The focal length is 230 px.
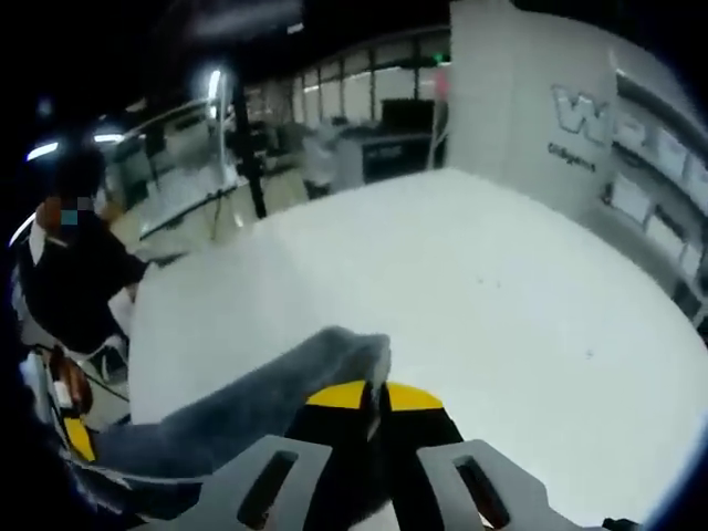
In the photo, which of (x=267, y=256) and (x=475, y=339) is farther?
(x=267, y=256)

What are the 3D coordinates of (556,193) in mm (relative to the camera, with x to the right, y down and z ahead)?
(1866, -830, 1660)

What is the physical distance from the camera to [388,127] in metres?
2.237

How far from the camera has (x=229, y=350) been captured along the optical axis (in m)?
0.259

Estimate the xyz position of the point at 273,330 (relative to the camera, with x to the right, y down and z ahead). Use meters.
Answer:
(-0.126, 0.071, 0.289)

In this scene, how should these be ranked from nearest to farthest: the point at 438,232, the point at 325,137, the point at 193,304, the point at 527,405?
the point at 527,405
the point at 193,304
the point at 438,232
the point at 325,137

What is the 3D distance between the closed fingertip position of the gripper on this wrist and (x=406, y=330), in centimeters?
16.5

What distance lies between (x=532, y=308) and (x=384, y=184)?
0.578 meters

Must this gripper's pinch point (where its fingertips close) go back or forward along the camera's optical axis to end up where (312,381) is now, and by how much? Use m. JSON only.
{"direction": "forward", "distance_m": 0.099}

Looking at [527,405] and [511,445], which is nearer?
[511,445]

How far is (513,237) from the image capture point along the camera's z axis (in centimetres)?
46.9

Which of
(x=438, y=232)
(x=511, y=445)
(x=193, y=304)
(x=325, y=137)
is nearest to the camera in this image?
(x=511, y=445)

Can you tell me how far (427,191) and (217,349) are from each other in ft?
2.155

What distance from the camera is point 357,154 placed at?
191.3 cm

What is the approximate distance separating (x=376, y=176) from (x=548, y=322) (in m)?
2.118

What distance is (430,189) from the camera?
0.677 metres

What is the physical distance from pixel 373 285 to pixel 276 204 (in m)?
2.287

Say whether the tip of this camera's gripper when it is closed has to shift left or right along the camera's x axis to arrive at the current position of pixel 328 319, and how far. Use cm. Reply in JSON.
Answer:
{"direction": "left", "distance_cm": 6.5}

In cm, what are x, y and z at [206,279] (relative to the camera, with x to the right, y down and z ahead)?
(-30.8, 0.5, 36.8)

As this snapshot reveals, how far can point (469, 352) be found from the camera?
0.846 feet

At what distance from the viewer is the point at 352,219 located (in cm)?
51.9

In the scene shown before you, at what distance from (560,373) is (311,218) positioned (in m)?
0.567

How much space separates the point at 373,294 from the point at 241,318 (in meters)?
0.197

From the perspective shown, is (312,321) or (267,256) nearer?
(312,321)

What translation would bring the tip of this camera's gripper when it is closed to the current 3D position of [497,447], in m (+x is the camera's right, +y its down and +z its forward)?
(0.119, 0.118, 0.037)

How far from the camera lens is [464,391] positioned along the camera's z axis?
0.221 meters

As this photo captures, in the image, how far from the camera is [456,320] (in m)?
0.297
